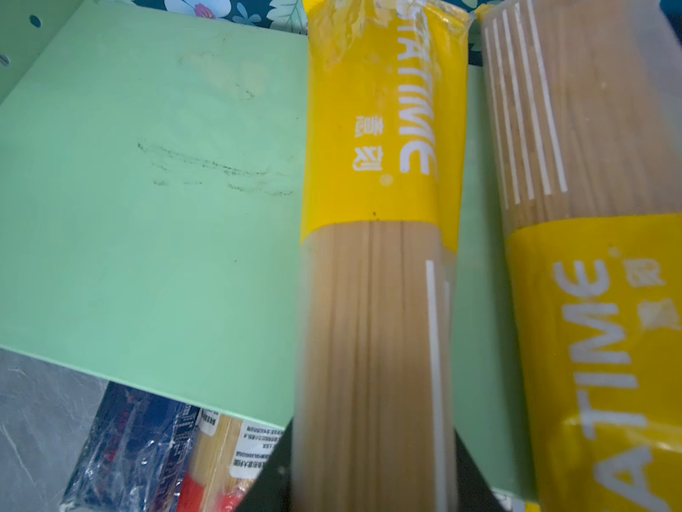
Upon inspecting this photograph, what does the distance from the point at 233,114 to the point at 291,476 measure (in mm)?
162

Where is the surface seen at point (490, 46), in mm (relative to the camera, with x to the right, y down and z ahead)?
(81, -106, 145)

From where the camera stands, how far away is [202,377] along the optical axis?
0.403 ft

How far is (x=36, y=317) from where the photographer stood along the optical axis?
0.135 metres

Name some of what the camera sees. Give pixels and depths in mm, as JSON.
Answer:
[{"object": "yellow-banded PASTATIME bag", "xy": [380, 186], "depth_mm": 83}]

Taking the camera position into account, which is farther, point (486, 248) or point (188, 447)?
point (188, 447)

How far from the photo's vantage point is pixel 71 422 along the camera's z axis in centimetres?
38.7

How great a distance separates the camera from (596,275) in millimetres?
92

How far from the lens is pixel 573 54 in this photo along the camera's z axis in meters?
0.118

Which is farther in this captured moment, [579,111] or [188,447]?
[188,447]

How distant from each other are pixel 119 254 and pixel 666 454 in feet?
0.689

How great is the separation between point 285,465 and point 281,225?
0.312 ft

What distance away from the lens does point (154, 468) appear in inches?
8.59

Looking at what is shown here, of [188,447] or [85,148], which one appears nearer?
[85,148]

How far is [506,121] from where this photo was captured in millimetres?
129

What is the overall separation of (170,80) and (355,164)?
153 mm

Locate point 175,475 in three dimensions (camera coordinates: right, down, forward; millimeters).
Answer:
(-124, 154, 232)

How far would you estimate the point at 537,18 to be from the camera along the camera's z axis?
130 millimetres
